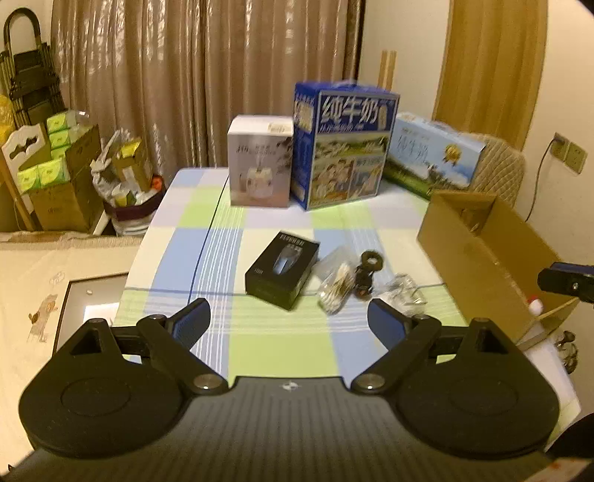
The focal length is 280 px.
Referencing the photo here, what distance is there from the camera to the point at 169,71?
123.1cm

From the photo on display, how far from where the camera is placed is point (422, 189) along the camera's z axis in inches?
28.11

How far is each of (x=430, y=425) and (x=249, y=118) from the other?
2.041ft

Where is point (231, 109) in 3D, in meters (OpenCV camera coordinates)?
(-0.334, -0.710, 1.431)

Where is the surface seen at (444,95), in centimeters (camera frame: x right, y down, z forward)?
(47.1, -42.6, 67.1)

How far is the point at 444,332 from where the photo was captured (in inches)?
3.32

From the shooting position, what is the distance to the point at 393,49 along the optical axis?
34.97 inches

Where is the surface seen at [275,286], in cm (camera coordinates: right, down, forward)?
(-2.2, 7.5, 40.3)

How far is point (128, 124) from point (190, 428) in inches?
69.28

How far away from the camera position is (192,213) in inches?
23.50

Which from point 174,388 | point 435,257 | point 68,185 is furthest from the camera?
point 68,185

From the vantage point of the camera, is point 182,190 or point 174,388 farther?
point 182,190

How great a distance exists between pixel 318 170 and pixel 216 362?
424 mm

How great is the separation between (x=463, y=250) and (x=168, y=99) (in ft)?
5.133

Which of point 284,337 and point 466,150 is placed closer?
point 284,337

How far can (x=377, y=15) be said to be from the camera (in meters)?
0.966

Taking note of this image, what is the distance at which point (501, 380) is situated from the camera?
0.048 meters

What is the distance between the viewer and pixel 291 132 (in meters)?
0.531

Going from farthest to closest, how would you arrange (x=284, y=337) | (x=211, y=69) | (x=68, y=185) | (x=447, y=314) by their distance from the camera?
(x=211, y=69) > (x=68, y=185) > (x=447, y=314) > (x=284, y=337)

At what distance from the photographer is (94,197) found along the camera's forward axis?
1.003 metres

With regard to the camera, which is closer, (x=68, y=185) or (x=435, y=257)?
(x=435, y=257)

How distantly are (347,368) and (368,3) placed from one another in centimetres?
157.2

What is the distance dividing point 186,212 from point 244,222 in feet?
0.460
